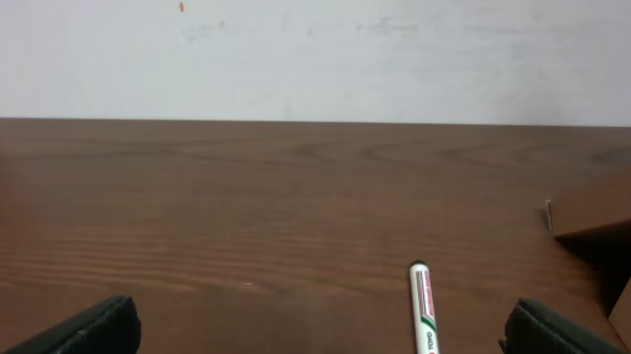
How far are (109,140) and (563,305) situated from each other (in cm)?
58.1

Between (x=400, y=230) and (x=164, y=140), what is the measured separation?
14.38 inches

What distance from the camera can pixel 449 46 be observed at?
538 mm

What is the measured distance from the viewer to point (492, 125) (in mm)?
602

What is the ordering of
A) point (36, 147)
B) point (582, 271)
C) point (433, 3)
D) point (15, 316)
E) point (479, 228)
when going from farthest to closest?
1. point (36, 147)
2. point (433, 3)
3. point (479, 228)
4. point (582, 271)
5. point (15, 316)

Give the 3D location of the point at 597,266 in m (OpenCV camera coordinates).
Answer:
(0.249, 0.080, 0.345)

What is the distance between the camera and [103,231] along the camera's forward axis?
1.300 ft

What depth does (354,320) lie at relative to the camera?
0.300 meters

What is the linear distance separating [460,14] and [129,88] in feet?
1.595

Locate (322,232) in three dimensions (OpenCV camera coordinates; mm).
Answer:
(7, 55, 391)

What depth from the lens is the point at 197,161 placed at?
517 millimetres

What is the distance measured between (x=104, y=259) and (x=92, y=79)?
35.7cm

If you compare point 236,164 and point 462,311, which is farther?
point 236,164

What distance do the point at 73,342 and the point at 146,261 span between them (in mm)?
306

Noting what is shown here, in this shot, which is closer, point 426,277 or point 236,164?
point 426,277

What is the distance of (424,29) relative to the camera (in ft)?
1.730

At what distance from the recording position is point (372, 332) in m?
0.290

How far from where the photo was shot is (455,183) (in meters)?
0.464

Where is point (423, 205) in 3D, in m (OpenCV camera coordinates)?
(0.117, 0.031, 0.428)

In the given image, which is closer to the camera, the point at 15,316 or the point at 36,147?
the point at 15,316

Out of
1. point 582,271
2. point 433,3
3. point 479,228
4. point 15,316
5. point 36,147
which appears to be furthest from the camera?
point 36,147

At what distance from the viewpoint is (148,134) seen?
589mm

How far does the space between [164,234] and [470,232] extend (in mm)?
300
